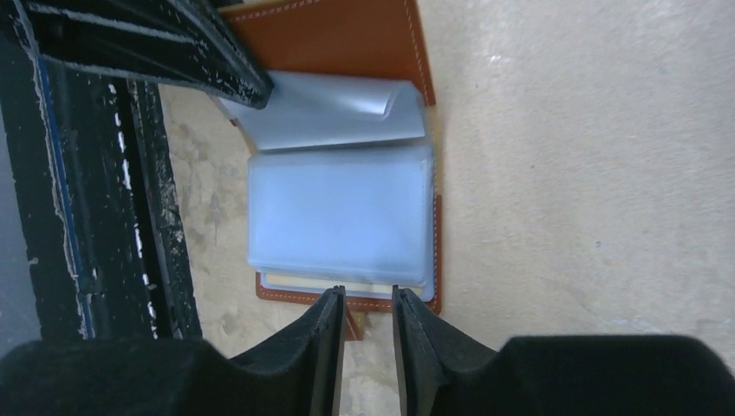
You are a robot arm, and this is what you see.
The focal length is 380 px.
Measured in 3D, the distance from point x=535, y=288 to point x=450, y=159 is 0.07 m.
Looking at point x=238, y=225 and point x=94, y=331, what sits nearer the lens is point x=238, y=225.
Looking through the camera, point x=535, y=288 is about 0.17 m away.
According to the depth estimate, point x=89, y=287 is 0.26 m from the camera.
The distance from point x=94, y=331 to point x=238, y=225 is 0.15 m.
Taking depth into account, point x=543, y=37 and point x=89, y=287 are 0.32 m apart.
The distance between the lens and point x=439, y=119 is 0.18 m.
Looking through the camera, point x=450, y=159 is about 0.18 m away.
